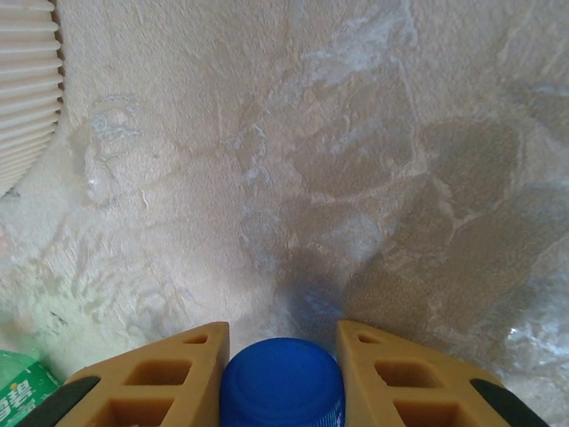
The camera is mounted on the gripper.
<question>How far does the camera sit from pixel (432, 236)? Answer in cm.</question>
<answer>~7.1 cm</answer>
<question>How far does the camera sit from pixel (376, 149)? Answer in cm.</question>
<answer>~6.9 cm</answer>
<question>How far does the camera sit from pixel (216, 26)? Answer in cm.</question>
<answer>~7.4 cm</answer>
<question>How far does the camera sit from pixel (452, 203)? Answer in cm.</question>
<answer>~6.7 cm</answer>
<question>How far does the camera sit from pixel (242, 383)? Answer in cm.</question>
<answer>~7.8 cm</answer>
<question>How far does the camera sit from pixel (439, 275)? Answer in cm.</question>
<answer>~7.4 cm</answer>
